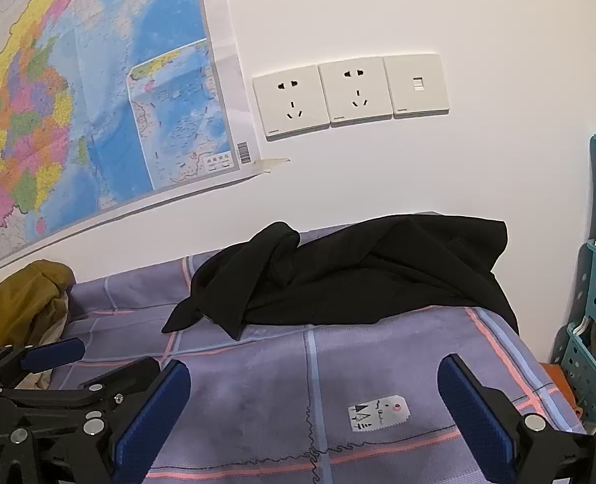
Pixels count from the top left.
How far off is pixel (129,83) from whoever took this picture? [m] Answer in JSON.
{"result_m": 0.333}

From the camera, how far is pixel (242,394)? [m] Answer in JSON.
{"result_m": 0.309}

From this vantage point, how far off is pixel (83,102)? [m] Answer in JSON.
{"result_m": 0.337}

Where along the depth axis is pixel (80,376), counting from the camera? [m] Answer in JSON.
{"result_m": 0.353}

